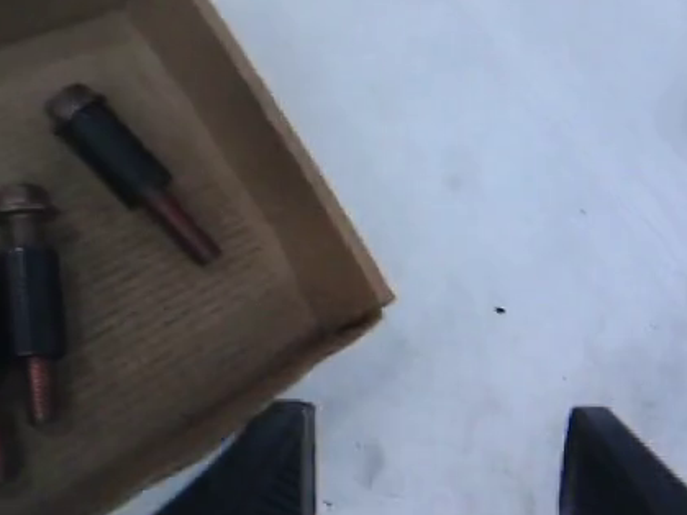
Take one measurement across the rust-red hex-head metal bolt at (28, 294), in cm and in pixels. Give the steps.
True size ≈ 7.3 cm
Opposite edges: (20, 184), (39, 426)
Apparent size = √((39 − 20)² + (426 − 184)²) = 243 px
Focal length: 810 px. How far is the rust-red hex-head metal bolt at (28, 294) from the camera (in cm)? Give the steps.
Distance from the camera = focal length × true size ÷ apparent size = 810 × 7.3 ÷ 243 = 24.3 cm
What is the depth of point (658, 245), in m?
0.385
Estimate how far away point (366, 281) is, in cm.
27.0
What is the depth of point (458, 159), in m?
0.345
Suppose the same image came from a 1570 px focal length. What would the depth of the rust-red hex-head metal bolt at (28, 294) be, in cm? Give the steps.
Distance from the camera = focal length × true size ÷ apparent size = 1570 × 7.3 ÷ 243 = 47.2 cm
